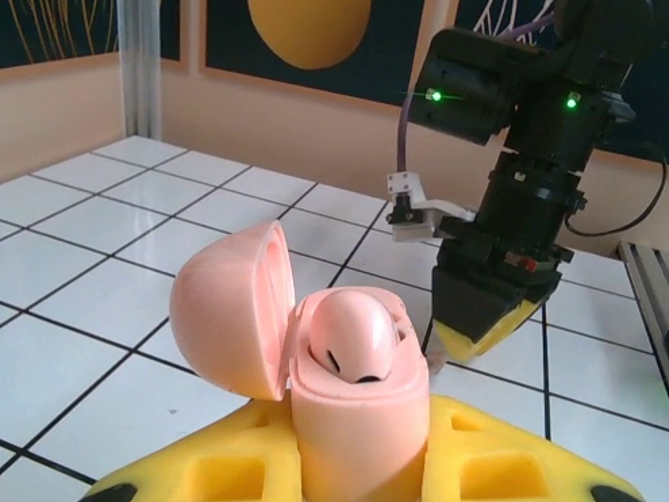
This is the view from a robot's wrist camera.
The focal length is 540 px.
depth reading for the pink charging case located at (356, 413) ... 7 cm
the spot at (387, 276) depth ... 54 cm
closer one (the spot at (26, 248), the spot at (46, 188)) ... the spot at (26, 248)
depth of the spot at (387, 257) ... 57 cm
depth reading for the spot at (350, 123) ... 75 cm
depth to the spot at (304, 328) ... 8 cm
